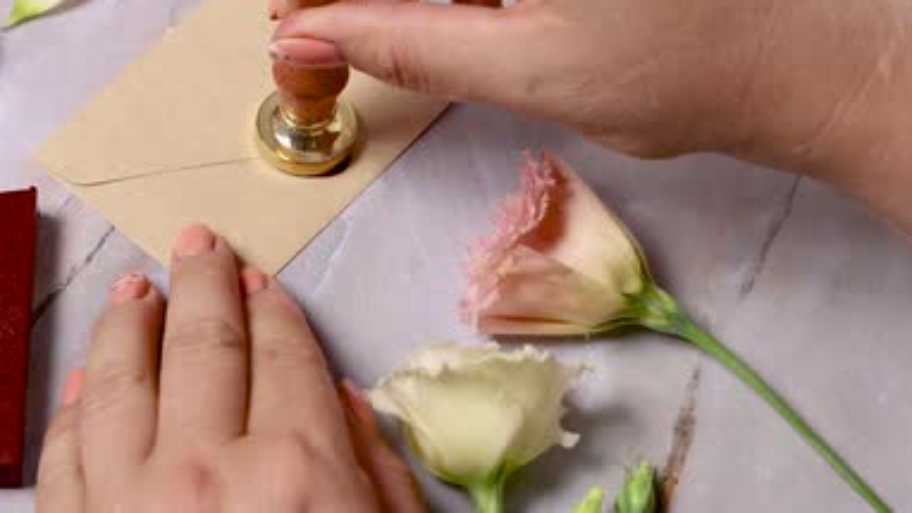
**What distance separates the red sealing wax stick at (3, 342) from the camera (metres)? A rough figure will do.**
approx. 0.53 metres

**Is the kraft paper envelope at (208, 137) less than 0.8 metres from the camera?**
yes

